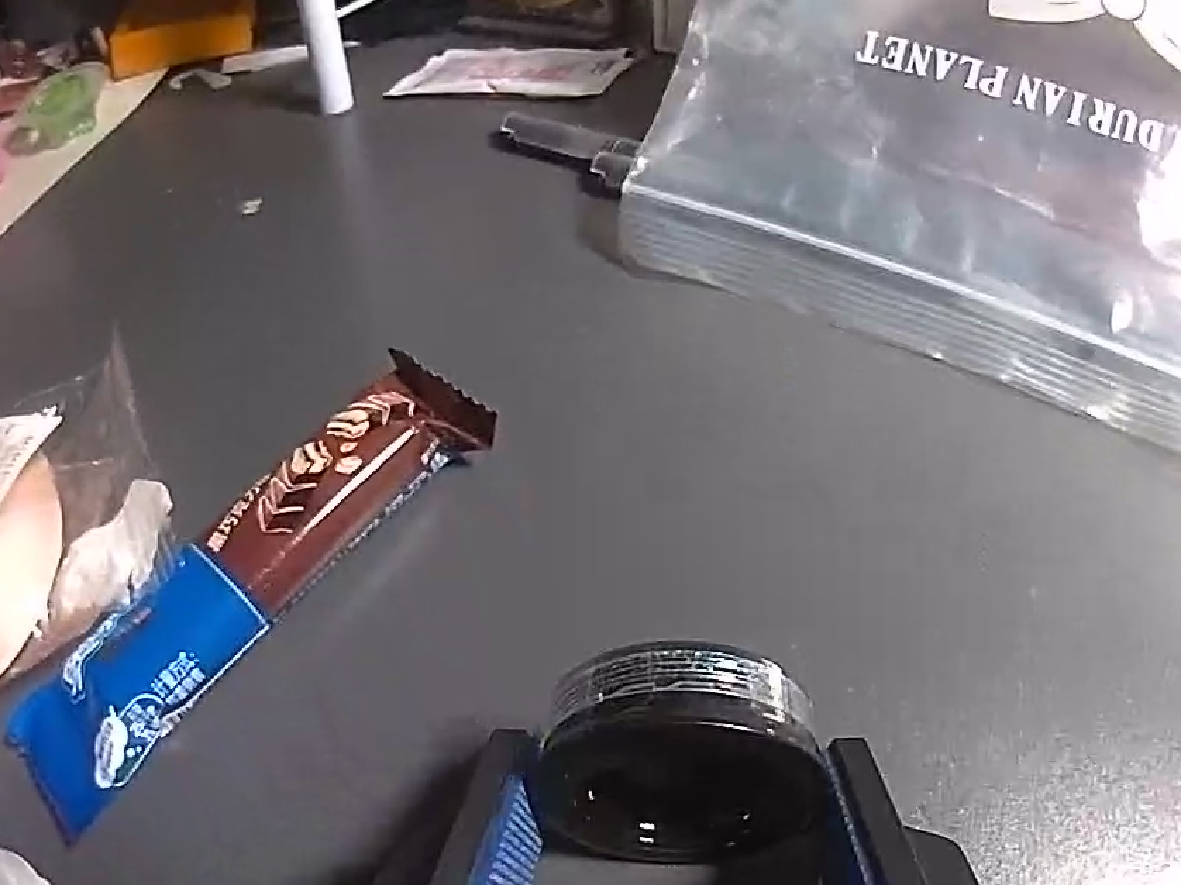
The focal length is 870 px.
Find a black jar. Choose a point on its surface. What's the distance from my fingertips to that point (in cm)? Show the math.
Where the fingertips would meet: pixel (673, 777), depth ≈ 12.9 cm
Black jar: pixel (677, 756), depth ≈ 10.7 cm
Ahead = object depth - fingertip depth = 10.7 - 12.9 = -2.2 cm
Right of the fingertips ≈ 0.0 cm
Down from the fingertips ≈ -0.9 cm
Total distance = sqrt(ahead^2 + right^2 + down^2) = sqrt((-2.2)^2 + 0.0^2 + (-0.9)^2) = 2.4 cm
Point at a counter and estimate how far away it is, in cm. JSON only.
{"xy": [951, 565], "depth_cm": 15.9}
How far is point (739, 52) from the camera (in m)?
0.199
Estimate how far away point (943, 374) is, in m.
0.191
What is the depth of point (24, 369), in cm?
19.8
